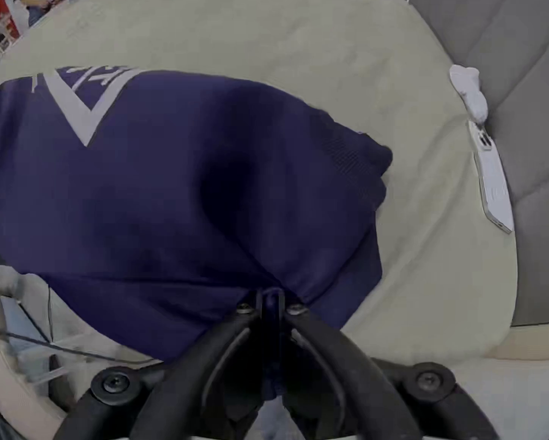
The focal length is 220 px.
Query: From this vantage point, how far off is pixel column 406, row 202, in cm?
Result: Pixel column 406, row 202 sits about 15.3 cm away.
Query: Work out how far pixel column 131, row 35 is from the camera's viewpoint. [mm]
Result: Estimated at 179 mm.
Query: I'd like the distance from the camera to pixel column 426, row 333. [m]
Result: It's 0.130 m away.
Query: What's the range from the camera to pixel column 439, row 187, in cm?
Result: I'd say 15.9 cm.
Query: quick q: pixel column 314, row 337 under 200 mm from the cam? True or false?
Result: True
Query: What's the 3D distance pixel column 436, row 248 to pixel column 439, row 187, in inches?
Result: About 2.3 in, straight-line.
